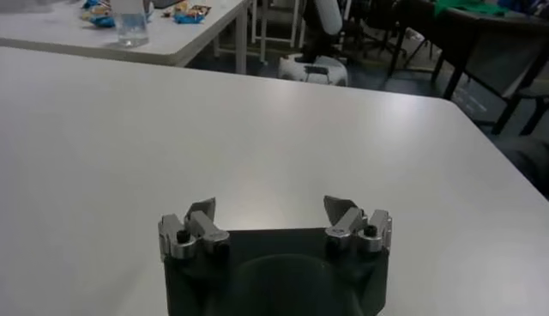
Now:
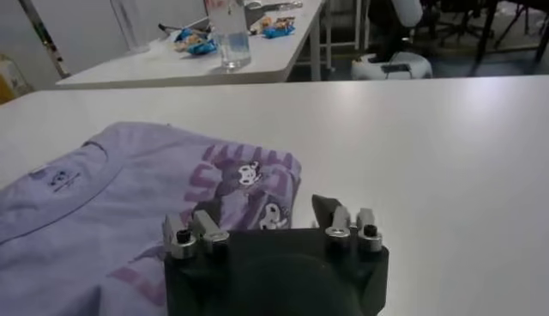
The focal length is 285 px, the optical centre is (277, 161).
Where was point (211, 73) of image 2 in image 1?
[105, 47]
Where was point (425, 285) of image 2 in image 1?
[179, 203]
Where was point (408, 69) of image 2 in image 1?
[326, 73]
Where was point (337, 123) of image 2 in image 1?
[188, 103]
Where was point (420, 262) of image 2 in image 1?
[186, 191]
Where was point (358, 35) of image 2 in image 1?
[295, 34]
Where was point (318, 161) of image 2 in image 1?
[156, 128]
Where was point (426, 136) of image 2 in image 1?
[245, 119]
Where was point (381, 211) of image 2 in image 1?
[180, 163]
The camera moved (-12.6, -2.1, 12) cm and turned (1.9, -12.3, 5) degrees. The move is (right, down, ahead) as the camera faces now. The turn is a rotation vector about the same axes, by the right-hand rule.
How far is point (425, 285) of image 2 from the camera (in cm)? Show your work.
Match in image 1: (179, 203)
Lens distortion: small
Without the rotation = (179, 203) rotated by (-1.9, 12.3, -5) degrees = (247, 216)
Shift in x = 247 - 425 = -178 px
Pixels from centre = 247 - 277 = -30 px
Depth = (focal length * move right - pixels from centre * move ahead) / shift = (285 * (-12.6) - (-30) * 12) / (-178) = (-3591 - (-360)) / (-178) = -3231 / (-178) = 18.2 cm
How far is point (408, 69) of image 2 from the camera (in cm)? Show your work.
Match in image 1: (326, 73)
Lens distortion: small
Without the rotation = (326, 73) rotated by (-1.9, 12.3, -5) degrees = (383, 71)
Shift in x = 383 - 408 = -25 px
Pixels from centre = 383 - 277 = 106 px
Depth = (focal length * move right - pixels from centre * move ahead) / shift = (285 * (-12.6) - 106 * 12) / (-25) = (-3591 - 1272) / (-25) = -4863 / (-25) = 194.5 cm
